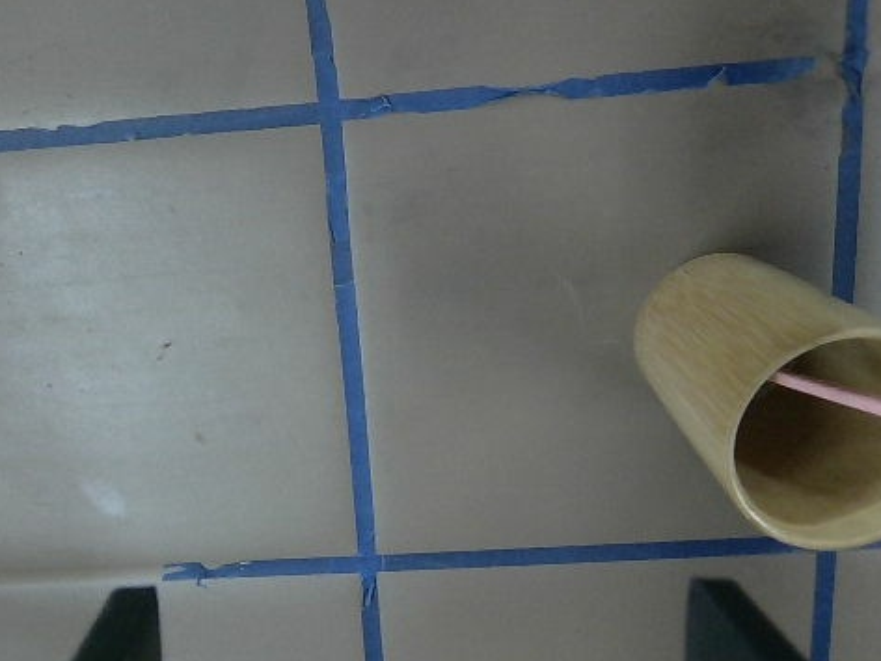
Input: Would going 39 centimeters forward take the gripper's fingertips beyond the wooden cup? Return a boolean.
Output: True
Input: Which way does the wooden cup need to move, left or right, to be horizontally centred in the photo?
Output: Left.
